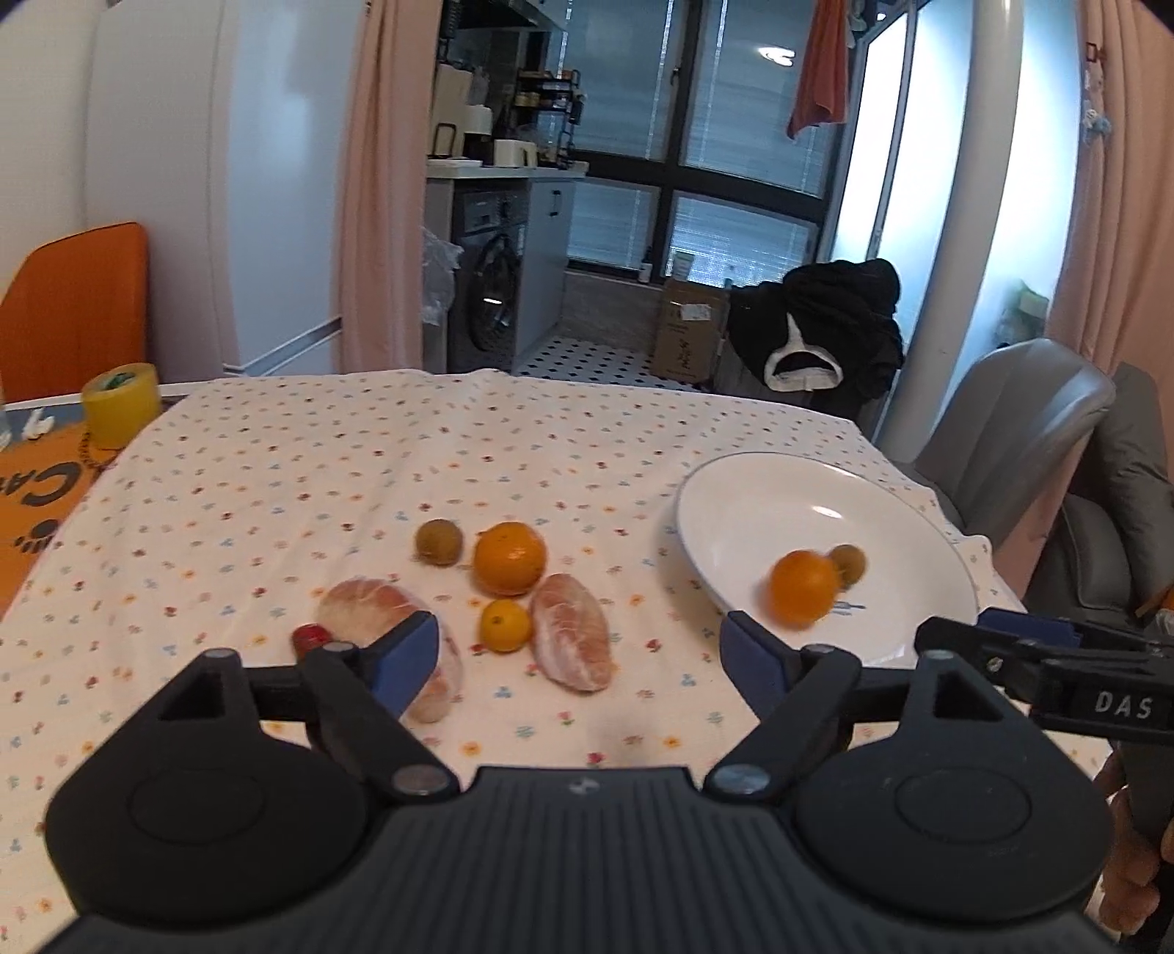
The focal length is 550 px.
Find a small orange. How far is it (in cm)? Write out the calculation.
Location: (505, 626)
Endpoints: (478, 626), (532, 626)
Span in pixels = 532 - 478 = 54 px
True span ≈ 2.6 cm
Depth = focal length · true span / span in pixels = 550 · 2.6 / 54 = 26.5 cm
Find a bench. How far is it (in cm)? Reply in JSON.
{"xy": [294, 485], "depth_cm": 34.3}
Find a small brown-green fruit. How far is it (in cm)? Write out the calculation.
Location: (439, 541)
Endpoints: (415, 537), (463, 548)
Span in pixels = √((463 - 415)² + (548 - 537)²) = 49 px
True span ≈ 2.8 cm
Depth = focal length · true span / span in pixels = 550 · 2.8 / 49 = 31.4 cm
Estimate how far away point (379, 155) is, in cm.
95.5
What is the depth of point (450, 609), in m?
0.279
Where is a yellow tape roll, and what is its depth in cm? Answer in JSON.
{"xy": [122, 404], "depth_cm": 34.1}
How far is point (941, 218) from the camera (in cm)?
100.7
